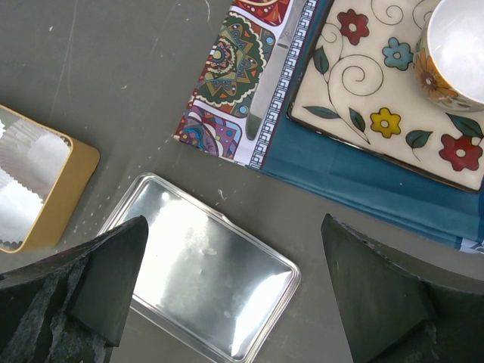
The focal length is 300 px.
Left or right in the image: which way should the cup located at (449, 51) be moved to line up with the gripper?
left
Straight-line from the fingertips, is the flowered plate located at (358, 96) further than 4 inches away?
yes
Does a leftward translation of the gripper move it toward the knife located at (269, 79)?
no
